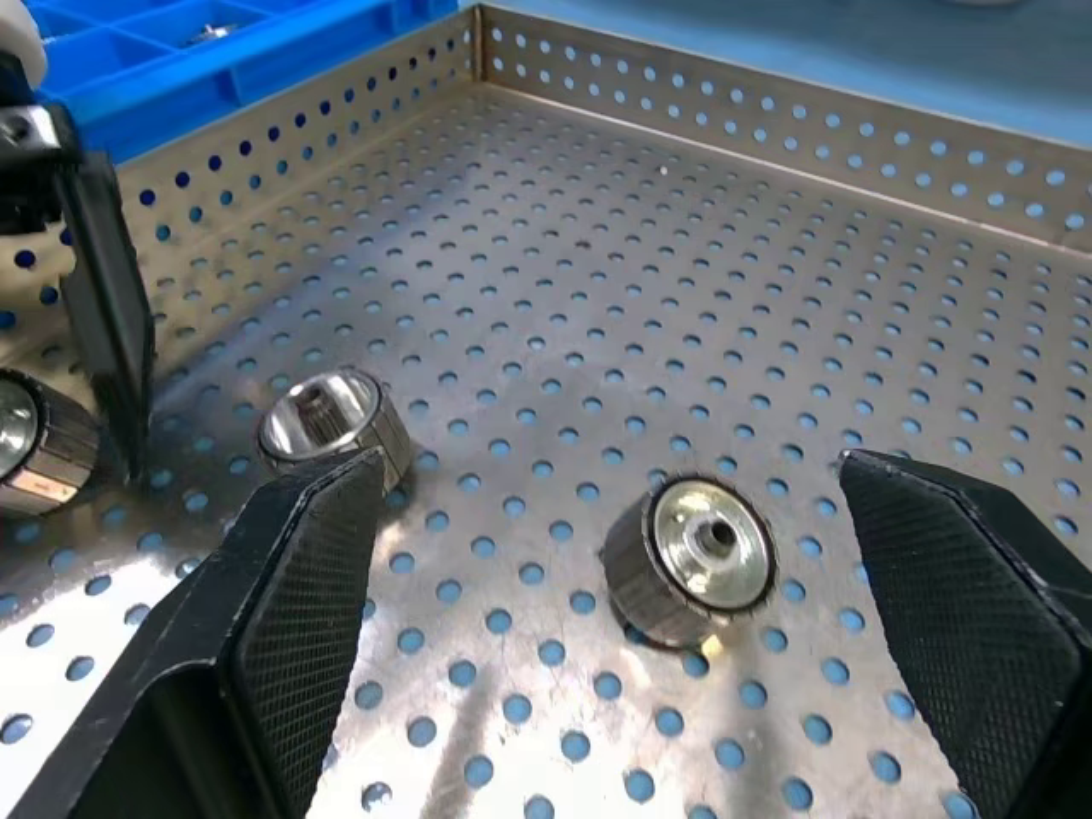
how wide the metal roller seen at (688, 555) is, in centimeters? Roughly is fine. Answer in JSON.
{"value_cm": 4}
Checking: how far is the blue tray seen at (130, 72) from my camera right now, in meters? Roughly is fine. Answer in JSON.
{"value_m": 0.23}
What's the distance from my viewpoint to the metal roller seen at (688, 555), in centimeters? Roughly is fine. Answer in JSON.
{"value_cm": 15}
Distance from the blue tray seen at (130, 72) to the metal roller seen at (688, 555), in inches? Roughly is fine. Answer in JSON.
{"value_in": 10}
